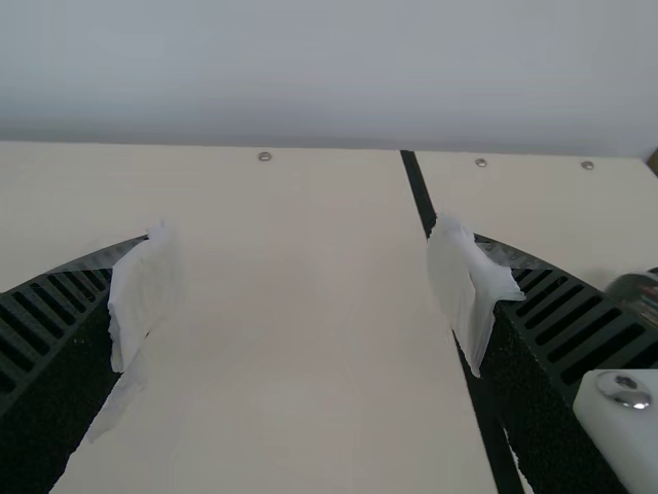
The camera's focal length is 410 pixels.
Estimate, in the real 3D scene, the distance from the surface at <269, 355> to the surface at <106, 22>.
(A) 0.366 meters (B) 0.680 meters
A
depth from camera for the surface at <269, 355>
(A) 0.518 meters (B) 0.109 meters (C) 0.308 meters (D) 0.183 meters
C
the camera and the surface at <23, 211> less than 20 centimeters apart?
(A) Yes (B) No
B
